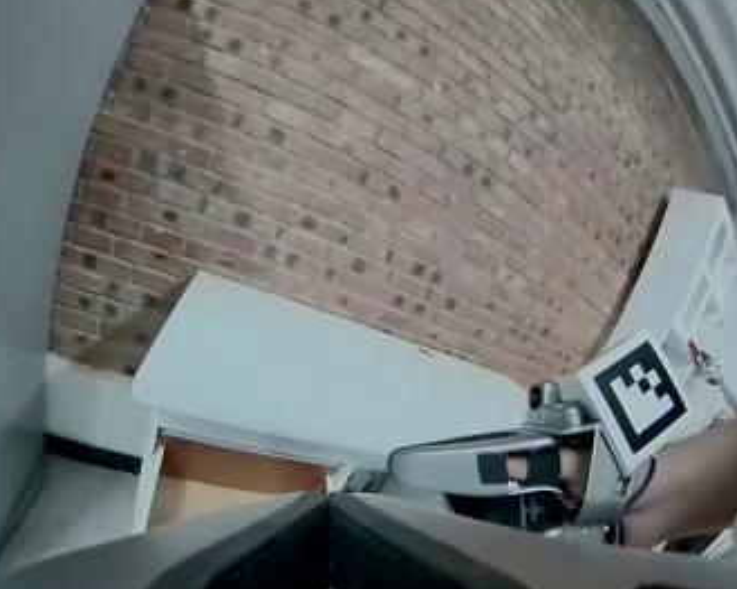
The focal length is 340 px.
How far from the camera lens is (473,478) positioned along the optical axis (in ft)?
0.608

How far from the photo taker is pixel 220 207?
2.758 ft

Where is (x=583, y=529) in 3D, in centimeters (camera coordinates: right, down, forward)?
(13.8, 14.0, 16.4)

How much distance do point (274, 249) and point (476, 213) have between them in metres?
0.670

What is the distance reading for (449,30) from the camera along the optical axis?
2.999 feet

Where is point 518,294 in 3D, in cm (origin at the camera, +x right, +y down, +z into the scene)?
(59.1, -0.7, 129.5)

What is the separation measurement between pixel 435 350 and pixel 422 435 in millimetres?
694

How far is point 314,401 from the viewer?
0.498 meters

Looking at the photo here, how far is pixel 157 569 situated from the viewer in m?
0.045

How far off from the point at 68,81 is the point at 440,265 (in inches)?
42.88

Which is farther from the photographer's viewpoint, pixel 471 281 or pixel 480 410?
pixel 471 281

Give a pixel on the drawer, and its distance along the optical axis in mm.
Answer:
[222,484], 503 mm

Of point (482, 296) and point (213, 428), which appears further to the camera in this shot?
point (482, 296)

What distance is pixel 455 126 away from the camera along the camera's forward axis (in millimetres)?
1011

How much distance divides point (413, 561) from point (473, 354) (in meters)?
1.321

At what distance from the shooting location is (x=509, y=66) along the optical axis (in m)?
1.014

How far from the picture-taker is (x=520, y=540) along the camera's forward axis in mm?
66

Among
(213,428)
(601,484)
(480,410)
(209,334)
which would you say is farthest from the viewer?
(480,410)
